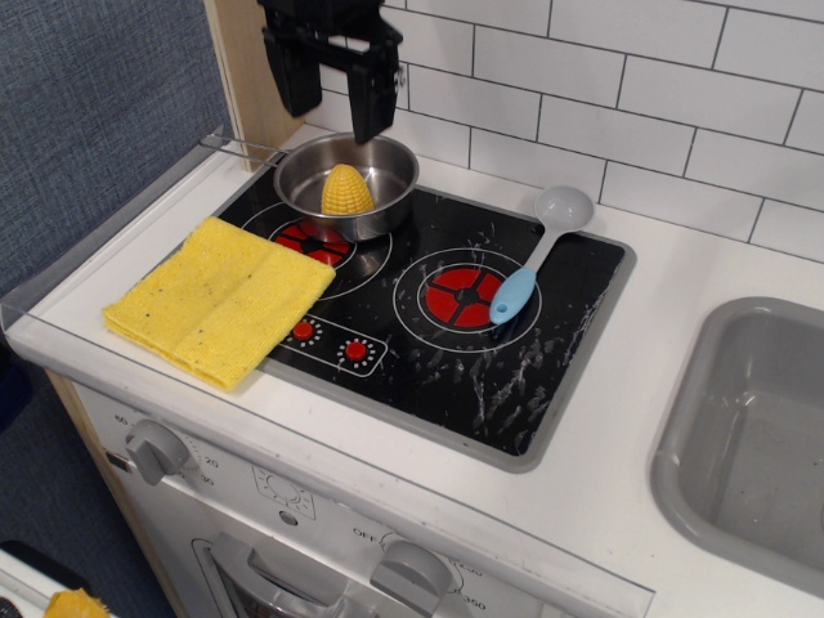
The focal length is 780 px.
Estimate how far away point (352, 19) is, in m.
0.426
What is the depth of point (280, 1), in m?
0.452
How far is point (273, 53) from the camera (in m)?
0.455
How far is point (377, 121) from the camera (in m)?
0.454
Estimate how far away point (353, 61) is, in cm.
43.0
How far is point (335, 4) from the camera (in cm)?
41.5
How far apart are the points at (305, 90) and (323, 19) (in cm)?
6.9
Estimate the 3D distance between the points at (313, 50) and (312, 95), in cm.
4.4
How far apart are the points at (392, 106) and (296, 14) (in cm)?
7.2
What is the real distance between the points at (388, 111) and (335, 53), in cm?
4.4
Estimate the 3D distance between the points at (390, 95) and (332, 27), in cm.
5.0
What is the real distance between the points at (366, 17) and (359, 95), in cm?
4.3
